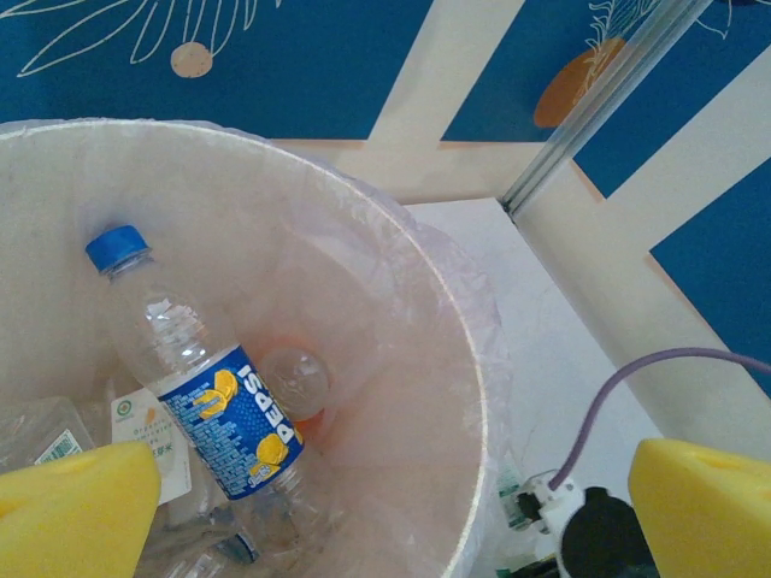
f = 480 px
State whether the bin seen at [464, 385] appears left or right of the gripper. Right.
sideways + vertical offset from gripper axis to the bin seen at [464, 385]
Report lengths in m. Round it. Right: 0.04 meters, then down: 0.07 meters.
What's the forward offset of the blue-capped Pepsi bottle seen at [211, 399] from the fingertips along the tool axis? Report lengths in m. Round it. 0.15 meters.
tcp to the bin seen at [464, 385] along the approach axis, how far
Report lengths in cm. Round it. 12 centimeters.
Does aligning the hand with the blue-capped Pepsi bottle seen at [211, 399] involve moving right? No.
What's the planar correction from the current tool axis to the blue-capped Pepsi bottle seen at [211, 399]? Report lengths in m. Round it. Left: 0.10 meters, then down: 0.10 meters.
